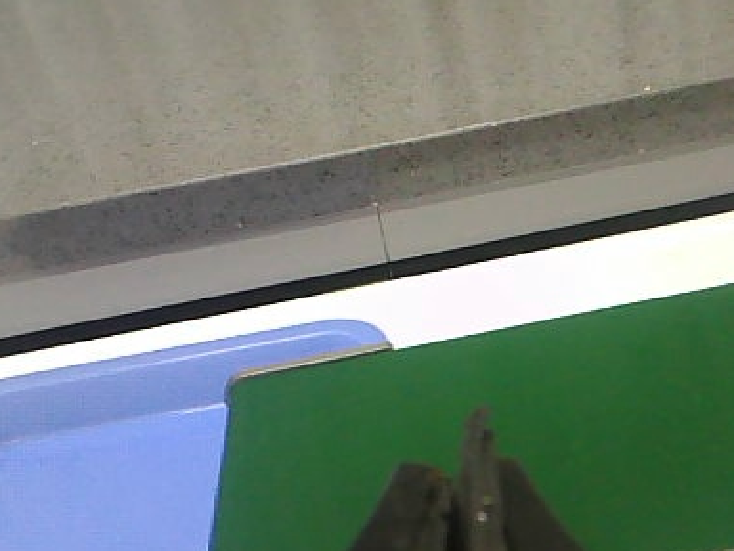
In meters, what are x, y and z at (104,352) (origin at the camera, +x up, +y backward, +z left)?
(-0.050, -0.615, 0.166)

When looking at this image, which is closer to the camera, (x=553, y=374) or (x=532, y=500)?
(x=532, y=500)

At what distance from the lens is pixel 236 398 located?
0.432 m

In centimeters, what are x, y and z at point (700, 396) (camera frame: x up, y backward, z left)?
(-4.9, -36.5, -13.4)

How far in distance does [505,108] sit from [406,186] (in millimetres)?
80

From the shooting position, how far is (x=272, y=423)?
413 mm

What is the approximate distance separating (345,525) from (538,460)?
78 millimetres

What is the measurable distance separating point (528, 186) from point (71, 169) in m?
0.294

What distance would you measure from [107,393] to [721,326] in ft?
1.095

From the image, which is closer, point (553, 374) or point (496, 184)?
point (553, 374)

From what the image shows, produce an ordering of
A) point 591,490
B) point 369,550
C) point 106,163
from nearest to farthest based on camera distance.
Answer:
point 369,550 < point 591,490 < point 106,163

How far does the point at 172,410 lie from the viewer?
21.35 inches

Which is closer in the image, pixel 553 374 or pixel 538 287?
pixel 553 374

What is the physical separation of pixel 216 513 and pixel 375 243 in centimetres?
27.1

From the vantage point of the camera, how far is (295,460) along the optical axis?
0.390 metres

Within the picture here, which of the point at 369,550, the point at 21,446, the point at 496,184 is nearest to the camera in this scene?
the point at 369,550

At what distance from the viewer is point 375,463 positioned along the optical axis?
37.9 centimetres

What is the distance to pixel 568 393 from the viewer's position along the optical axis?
386mm

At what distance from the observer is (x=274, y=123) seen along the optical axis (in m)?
0.636

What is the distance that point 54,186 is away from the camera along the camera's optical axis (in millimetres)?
611

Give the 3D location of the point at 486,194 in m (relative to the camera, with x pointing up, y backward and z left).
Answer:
(0.052, -0.593, -0.076)

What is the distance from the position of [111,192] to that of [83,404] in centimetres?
13.1

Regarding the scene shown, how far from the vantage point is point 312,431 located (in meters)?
0.404
